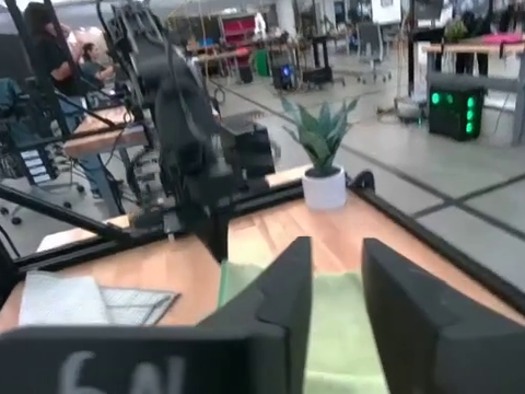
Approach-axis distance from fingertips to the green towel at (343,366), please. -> About 22.9 cm.
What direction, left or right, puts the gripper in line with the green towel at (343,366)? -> Right.
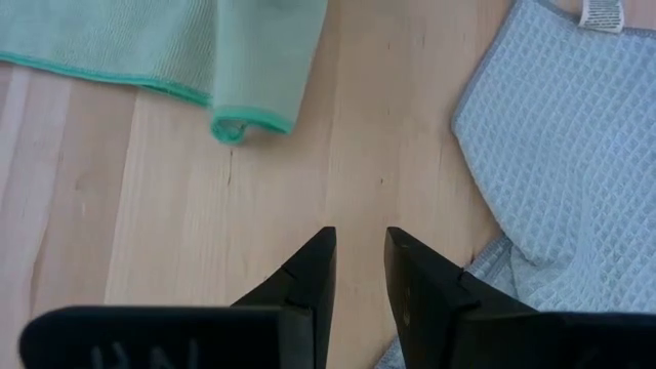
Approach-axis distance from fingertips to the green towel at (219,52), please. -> About 12.2 cm.
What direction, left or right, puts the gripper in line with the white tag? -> Right.
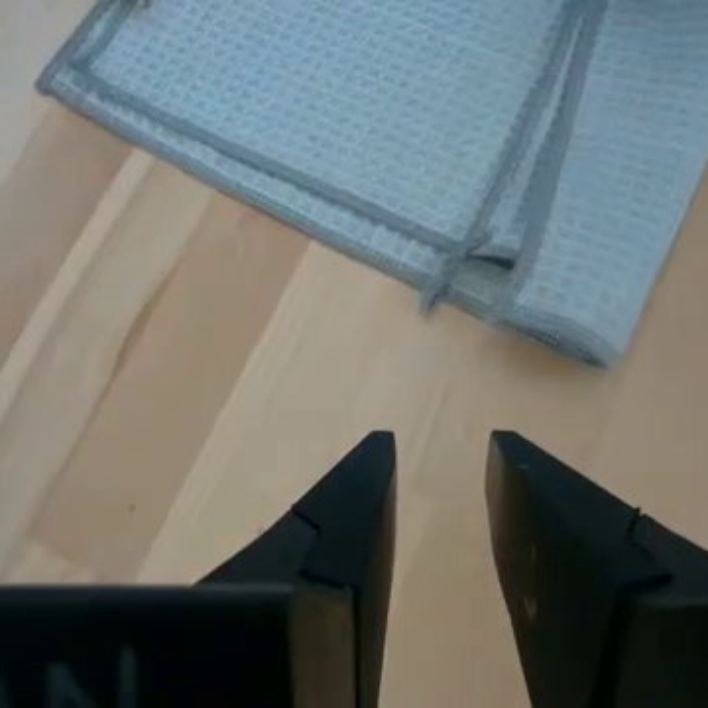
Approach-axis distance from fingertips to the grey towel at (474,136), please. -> About 20.0 cm.
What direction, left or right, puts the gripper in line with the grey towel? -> Right.
